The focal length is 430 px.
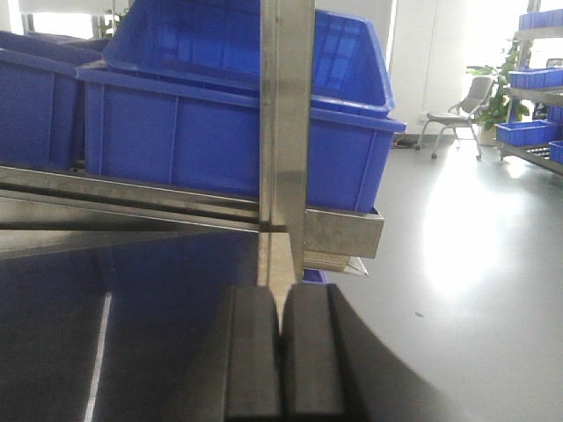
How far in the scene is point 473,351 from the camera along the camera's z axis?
159.7 centimetres

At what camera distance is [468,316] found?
1807mm

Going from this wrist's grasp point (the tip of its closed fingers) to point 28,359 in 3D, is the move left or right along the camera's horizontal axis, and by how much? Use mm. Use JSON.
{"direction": "left", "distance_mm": 189}

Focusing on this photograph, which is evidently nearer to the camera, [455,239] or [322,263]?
[322,263]

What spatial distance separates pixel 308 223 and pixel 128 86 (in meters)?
0.326

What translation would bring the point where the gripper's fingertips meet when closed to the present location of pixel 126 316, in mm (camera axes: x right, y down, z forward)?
(-138, 77, 270)

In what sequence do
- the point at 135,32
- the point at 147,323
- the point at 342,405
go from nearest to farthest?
1. the point at 342,405
2. the point at 147,323
3. the point at 135,32

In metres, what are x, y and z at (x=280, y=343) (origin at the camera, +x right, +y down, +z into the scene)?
(0.000, 0.032, 0.097)

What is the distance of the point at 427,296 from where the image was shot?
1.940m

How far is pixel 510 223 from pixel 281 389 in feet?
10.065

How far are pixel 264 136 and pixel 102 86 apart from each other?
24.5 cm

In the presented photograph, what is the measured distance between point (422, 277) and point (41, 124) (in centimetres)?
184.6

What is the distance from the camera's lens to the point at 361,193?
0.694 m

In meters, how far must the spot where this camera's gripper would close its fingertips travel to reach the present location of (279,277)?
0.354

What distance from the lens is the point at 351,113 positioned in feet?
2.131

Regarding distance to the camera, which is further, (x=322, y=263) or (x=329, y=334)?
(x=322, y=263)

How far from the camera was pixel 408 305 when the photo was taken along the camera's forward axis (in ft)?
6.149

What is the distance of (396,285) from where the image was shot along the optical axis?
80.07 inches

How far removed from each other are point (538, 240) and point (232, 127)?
2.495m

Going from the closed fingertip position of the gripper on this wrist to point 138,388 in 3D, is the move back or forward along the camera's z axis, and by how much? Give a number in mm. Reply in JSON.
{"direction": "forward", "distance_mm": 185}

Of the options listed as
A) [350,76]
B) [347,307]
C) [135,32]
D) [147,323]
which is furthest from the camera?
[350,76]

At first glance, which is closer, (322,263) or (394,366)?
(394,366)

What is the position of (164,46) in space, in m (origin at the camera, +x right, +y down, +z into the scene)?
(-0.229, -0.296, 0.863)

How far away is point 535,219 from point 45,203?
3.020 meters

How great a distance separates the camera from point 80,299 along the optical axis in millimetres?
417

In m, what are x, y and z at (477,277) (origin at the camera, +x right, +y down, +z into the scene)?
(0.945, 0.392, 2.122)

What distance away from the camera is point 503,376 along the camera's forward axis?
1.471 metres
